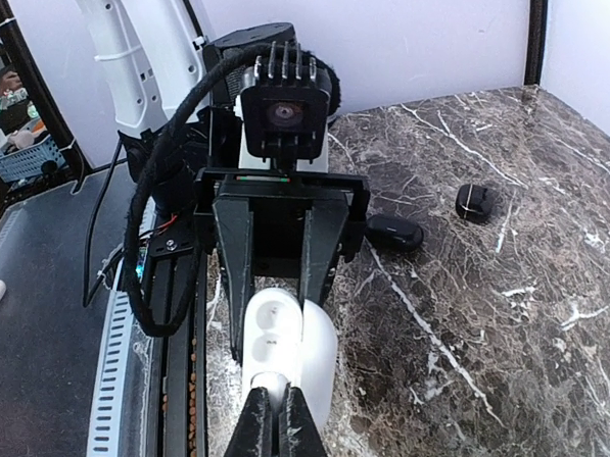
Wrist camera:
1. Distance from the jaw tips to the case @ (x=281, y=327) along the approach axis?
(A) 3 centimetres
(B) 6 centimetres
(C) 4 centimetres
C
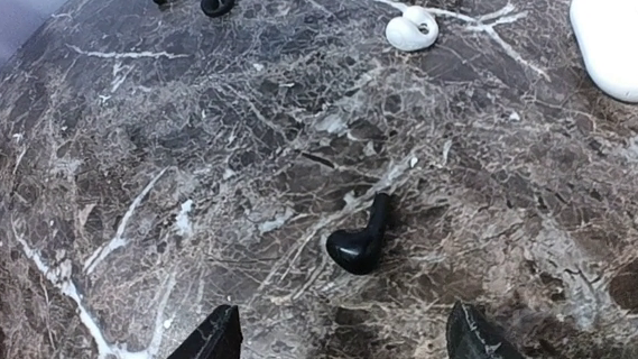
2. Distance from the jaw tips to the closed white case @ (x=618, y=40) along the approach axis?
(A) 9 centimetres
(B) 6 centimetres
B
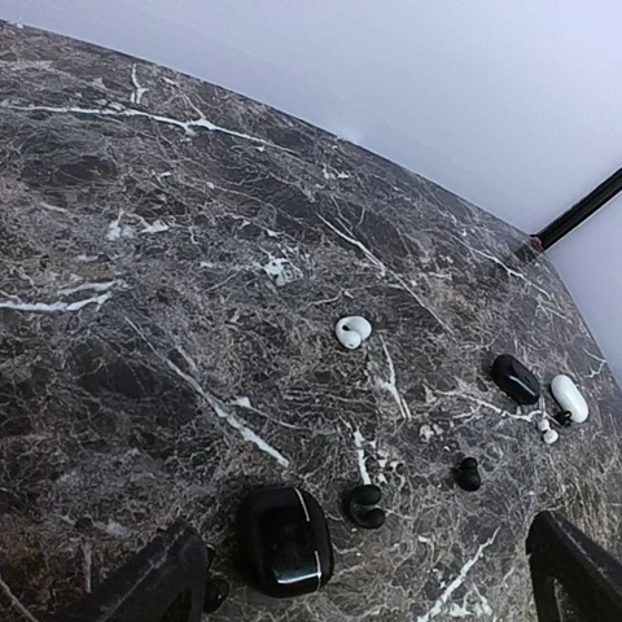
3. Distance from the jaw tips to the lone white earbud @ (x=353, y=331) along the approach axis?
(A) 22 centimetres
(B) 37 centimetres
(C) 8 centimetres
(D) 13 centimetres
A
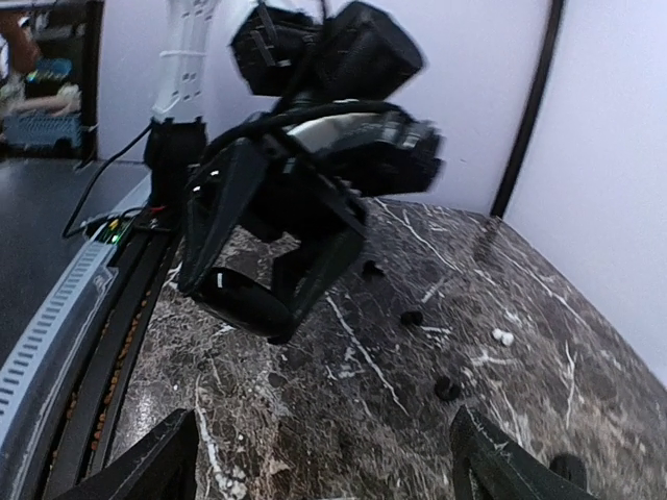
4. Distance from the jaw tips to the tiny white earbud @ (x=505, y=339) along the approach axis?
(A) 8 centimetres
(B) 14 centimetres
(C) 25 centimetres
C
